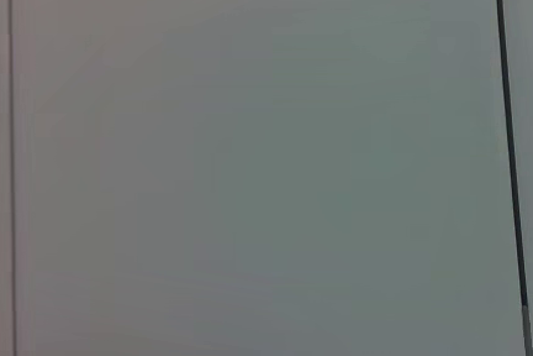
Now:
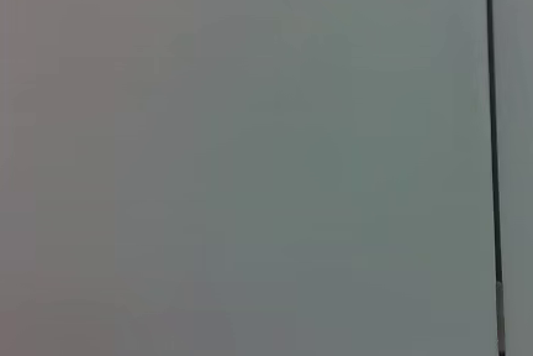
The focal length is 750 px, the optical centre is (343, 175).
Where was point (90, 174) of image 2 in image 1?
[127, 223]
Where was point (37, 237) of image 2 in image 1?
[79, 286]
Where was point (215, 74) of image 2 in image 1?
[242, 120]
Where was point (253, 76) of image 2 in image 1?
[279, 119]
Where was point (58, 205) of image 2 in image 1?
[97, 254]
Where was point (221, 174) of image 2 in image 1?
[252, 216]
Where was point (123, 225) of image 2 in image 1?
[161, 270]
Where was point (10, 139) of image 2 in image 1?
[49, 192]
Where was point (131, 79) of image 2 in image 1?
[162, 129]
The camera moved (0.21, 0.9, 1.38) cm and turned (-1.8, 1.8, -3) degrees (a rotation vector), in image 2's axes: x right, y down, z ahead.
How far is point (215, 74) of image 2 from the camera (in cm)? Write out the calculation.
In image 1: (242, 120)
Lens distortion: small
Corrected for the turn = (242, 120) rotated by (1.8, -1.8, 3) degrees = (221, 90)
Shift in y = 90 − 74 = 16 px
Pixels from centre = 90 − 175 = -85 px
Depth = (focal length × move down − pixels from centre × move ahead) ÷ shift = (750 × 0.9 − (-85) × 1.38) ÷ 16 = (675 − (-117.3)) ÷ 16 = 792.3 ÷ 16 = 49.5 cm
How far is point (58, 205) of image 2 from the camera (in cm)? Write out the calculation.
In image 1: (97, 254)
Lens distortion: small
Corrected for the turn = (97, 254) rotated by (1.8, -1.8, 3) degrees = (68, 217)
Shift in y = 217 − 205 = 12 px
Pixels from centre = 217 − 175 = 42 px
Depth = (focal length × move down − pixels from centre × move ahead) ÷ shift = (750 × 0.9 − 42 × 1.38) ÷ 12 = (675 − 57.96) ÷ 12 = 617.04 ÷ 12 = 51.4 cm
